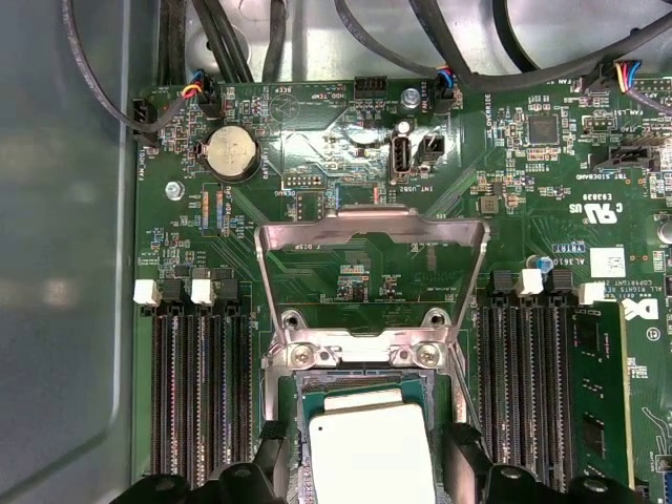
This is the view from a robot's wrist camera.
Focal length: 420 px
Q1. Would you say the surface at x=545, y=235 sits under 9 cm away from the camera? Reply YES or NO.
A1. NO

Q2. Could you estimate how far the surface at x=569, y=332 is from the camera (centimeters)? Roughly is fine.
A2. 15 cm

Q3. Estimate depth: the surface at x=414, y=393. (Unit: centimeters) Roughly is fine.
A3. 15 cm

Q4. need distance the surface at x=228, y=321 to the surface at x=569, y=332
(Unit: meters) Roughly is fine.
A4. 0.13 m

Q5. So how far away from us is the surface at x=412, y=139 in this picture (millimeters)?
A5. 164 mm

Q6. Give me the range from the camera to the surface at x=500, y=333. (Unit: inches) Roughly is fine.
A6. 6 in

